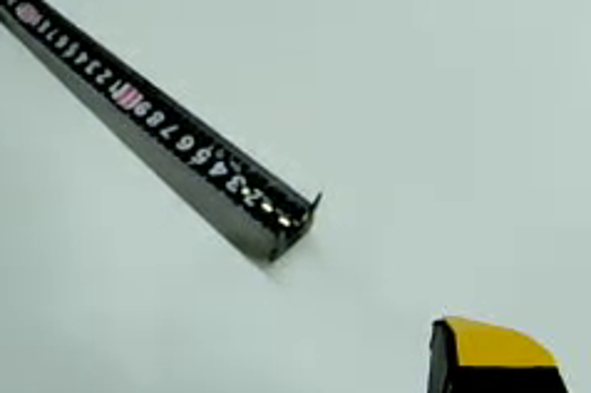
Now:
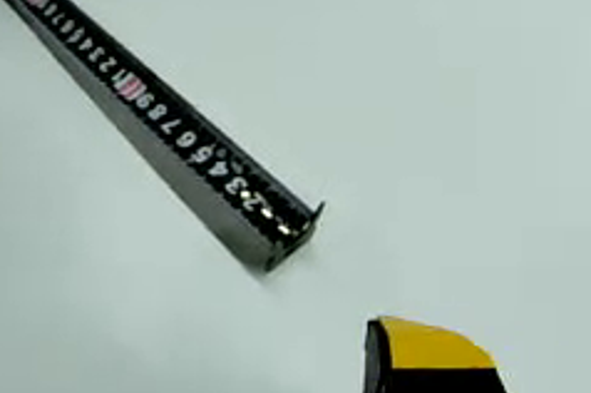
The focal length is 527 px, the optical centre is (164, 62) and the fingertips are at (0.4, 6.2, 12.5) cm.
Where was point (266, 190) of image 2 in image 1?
[266, 186]
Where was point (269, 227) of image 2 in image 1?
[271, 220]
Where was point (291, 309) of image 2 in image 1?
[298, 301]
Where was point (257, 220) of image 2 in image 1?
[258, 214]
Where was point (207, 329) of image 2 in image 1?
[219, 323]
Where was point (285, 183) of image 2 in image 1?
[283, 179]
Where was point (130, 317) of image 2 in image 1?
[127, 318]
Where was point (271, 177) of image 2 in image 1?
[269, 174]
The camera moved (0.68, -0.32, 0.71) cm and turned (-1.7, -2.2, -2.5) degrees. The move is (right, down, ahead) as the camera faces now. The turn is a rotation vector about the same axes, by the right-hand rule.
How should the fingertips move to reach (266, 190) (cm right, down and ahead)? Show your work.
In image 1: (266, 186)
Lens distortion: small
Corrected for the turn = (266, 186) rotated by (1.7, 2.2, 2.5) degrees = (281, 175)
Disparity in x = 281 − 266 = 15 px
Pixels from centre = 281 − 164 = 117 px
Depth = (focal length × move right − pixels from centre × move ahead) / disparity = (527 × 0.68 − 117 × 0.71) / 15 = (358.36 − 83.07) / 15 = 275.29 / 15 = 18.4 cm
Right of the camera ≈ 3.7 cm
Down from the camera ≈ 4.6 cm
Offset = (right, down, depth) − fingertips = (3.7, 4.6, 18.4) − (0.4, 6.2, 12.5) = (3.3, -1.6, 5.9) cm
Would closing now pinch that exact spot? no
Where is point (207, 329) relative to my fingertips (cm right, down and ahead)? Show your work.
In image 1: (219, 323)
Lens distortion: large, but it mostly cancels out here
Corrected for the turn = (219, 323) rotated by (1.7, 2.2, 2.5) degrees = (228, 307)
Disparity in y = 307 − 329 = -22 px
Pixels from centre = 307 − 62 = 245 px
Depth = (focal length × move down − pixels from centre × move ahead) / disparity = (527 × (-0.32) − 245 × 0.71) / (-22) = (-168.64 − 173.95) / (-22) = -342.59 / (-22) = 15.6 cm
Right of the camera ≈ 1.4 cm
Down from the camera ≈ 8.7 cm
Offset = (right, down, depth) − fingertips = (1.4, 8.7, 15.6) − (0.4, 6.2, 12.5) = (1.0, 2.5, 3.1) cm
Would closing now pinch that exact spot? no
